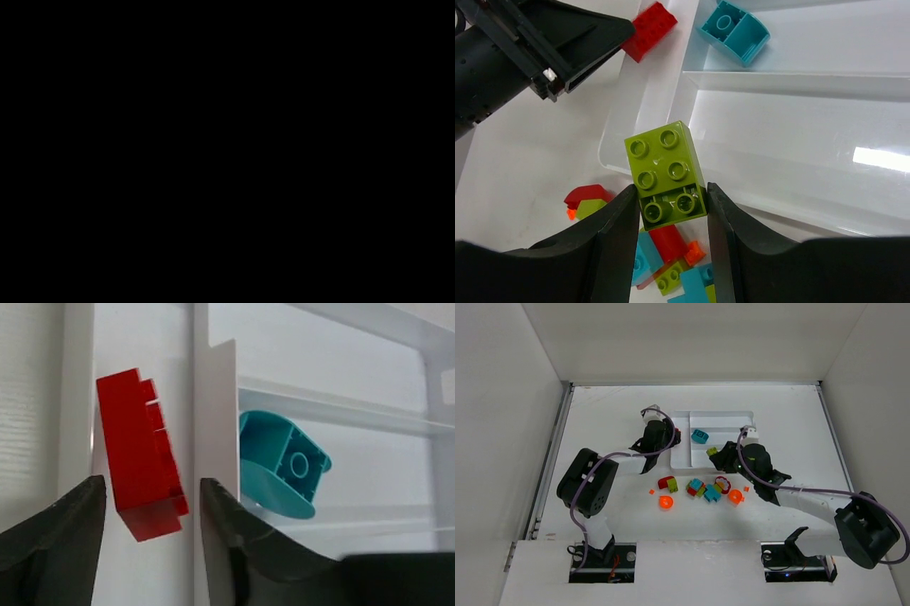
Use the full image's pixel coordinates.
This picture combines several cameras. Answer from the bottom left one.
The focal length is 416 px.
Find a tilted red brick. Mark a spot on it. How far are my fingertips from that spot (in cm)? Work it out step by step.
Where the fingertips would meet: pixel (158, 486), depth ≈ 14.9 cm
Tilted red brick: pixel (139, 458), depth ≈ 15.6 cm
Ahead = object depth - fingertip depth = 15.6 - 14.9 = 0.7 cm
Right of the fingertips ≈ -0.7 cm
Down from the fingertips ≈ -1.0 cm
Total distance = √(ahead² + right² + down²) = √(0.7² + (-0.7)² + (-1.0)²) = 1.4 cm
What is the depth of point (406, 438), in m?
0.347
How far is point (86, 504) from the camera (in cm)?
12.8
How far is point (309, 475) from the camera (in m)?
0.220
